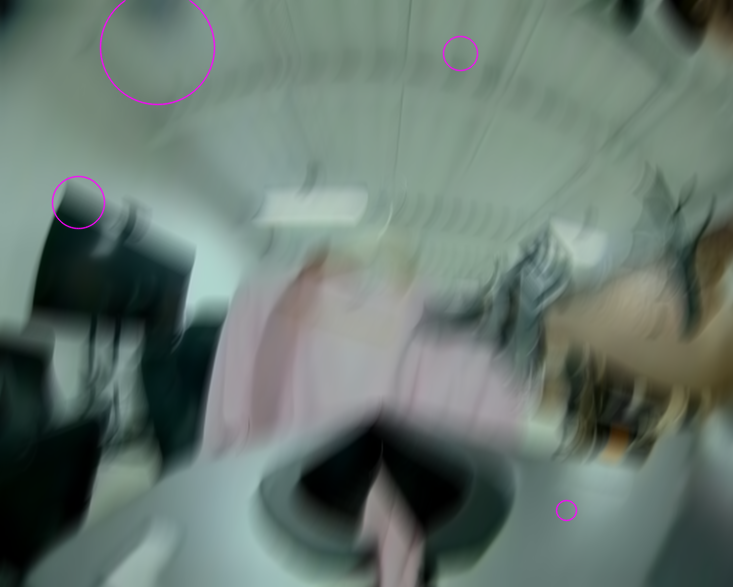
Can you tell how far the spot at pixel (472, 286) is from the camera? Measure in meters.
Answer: 4.83 m.
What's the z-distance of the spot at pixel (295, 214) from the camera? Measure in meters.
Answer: 2.87 m.
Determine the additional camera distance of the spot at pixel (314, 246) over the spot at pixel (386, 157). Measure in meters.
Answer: 2.05 m.
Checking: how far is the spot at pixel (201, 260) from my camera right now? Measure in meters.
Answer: 2.19 m.
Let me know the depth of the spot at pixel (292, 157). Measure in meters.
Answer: 1.99 m.
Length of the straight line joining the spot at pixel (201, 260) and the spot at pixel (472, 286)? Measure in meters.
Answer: 5.27 m.
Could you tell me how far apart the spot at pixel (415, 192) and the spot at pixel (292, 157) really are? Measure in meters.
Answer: 1.43 m.
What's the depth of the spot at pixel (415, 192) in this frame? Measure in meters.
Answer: 2.39 m.
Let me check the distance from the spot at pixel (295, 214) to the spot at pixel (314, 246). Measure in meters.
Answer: 1.14 m.
